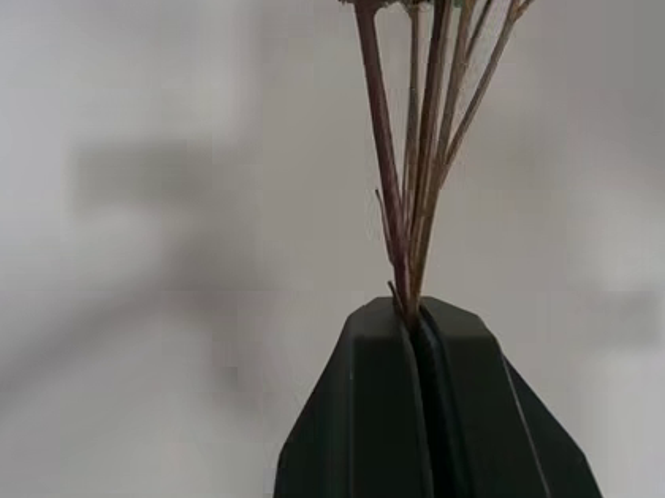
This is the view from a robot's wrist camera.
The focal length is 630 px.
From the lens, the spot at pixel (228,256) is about fourteen centimetres away.
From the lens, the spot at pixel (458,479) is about six centimetres away.
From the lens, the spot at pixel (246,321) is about fourteen centimetres away.
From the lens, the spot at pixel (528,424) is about seven centimetres away.
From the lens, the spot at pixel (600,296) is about fourteen centimetres away.
